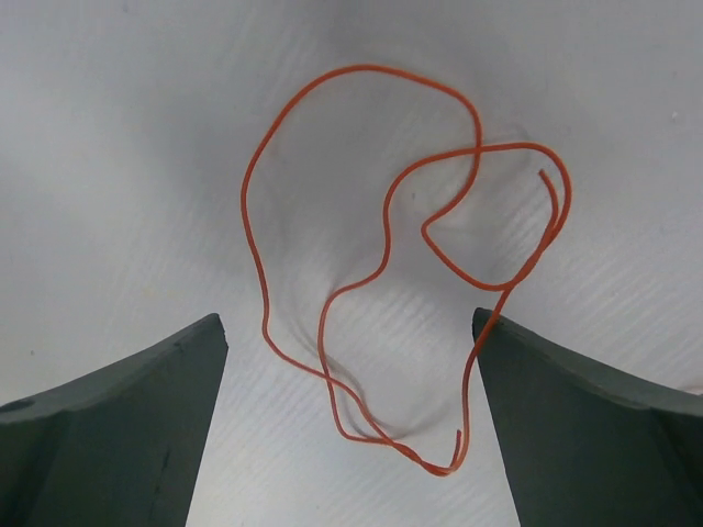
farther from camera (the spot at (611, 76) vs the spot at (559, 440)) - The spot at (611, 76)
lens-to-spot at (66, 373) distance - 20.0 cm
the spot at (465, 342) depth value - 17.1 cm
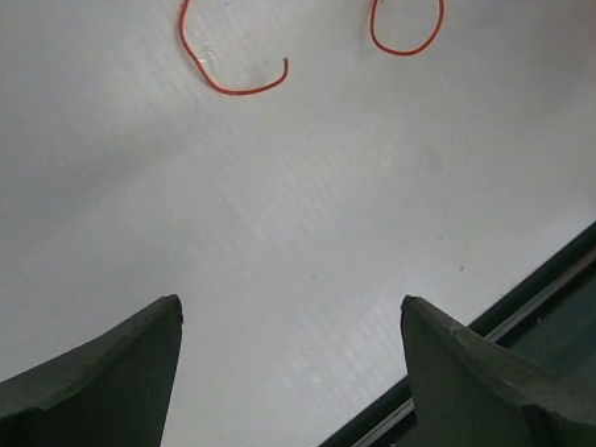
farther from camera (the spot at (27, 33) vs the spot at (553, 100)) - The spot at (553, 100)
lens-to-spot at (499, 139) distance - 31.2 cm
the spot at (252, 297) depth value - 27.5 cm
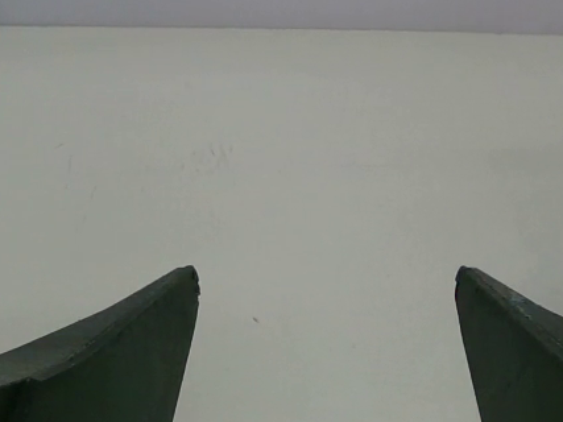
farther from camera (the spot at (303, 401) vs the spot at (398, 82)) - The spot at (398, 82)
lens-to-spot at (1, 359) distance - 8.8 cm
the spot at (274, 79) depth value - 65.0 cm
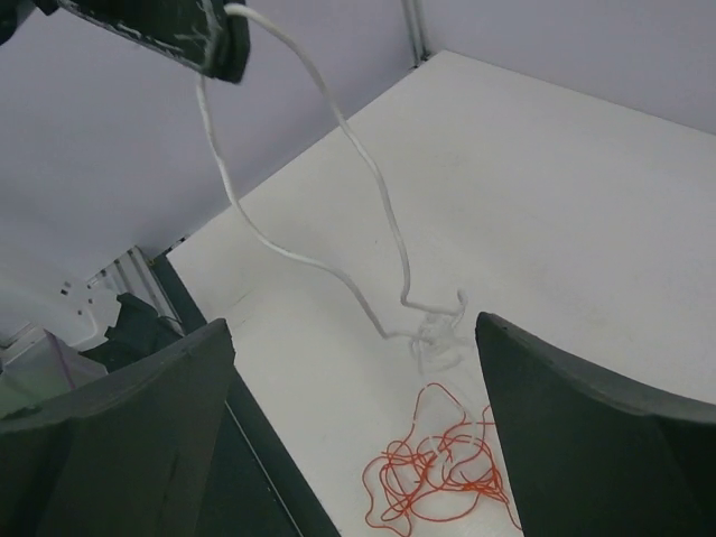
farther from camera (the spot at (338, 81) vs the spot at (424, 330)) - The spot at (338, 81)
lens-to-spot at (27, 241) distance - 71.3 cm
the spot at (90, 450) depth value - 6.9 cm
